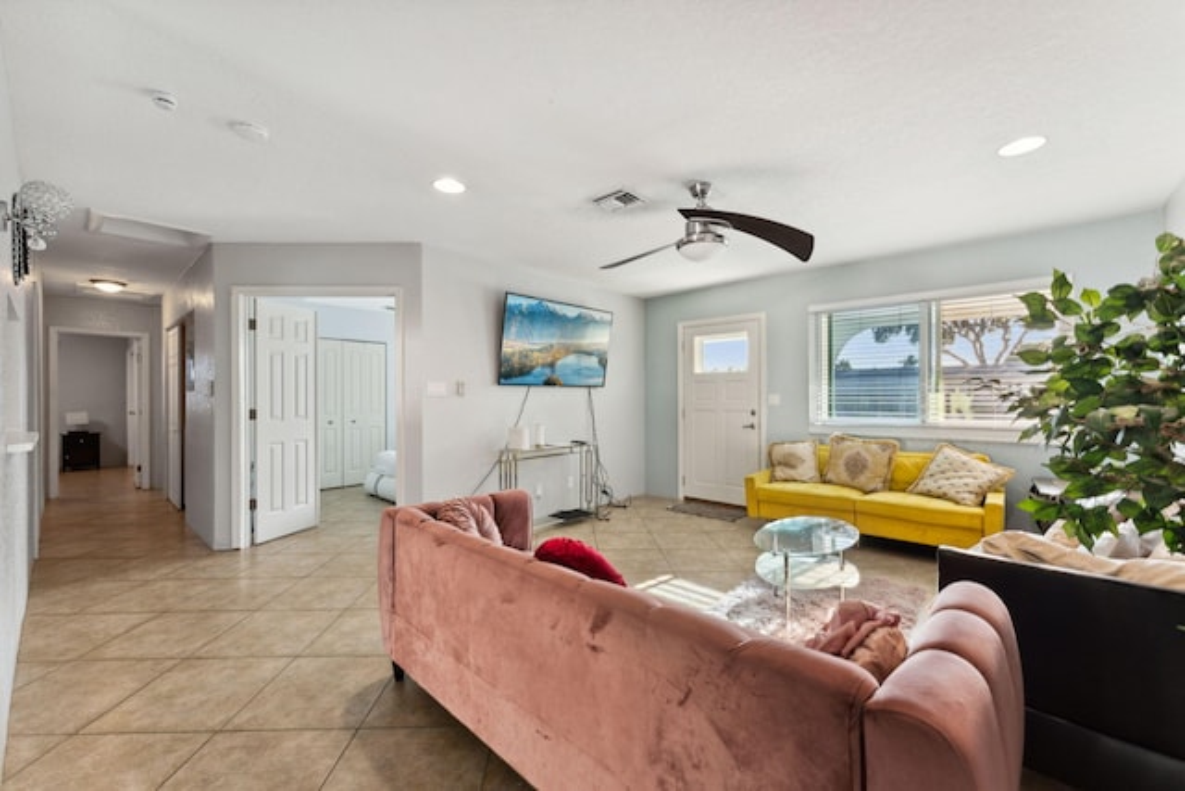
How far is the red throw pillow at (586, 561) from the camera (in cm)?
150.7
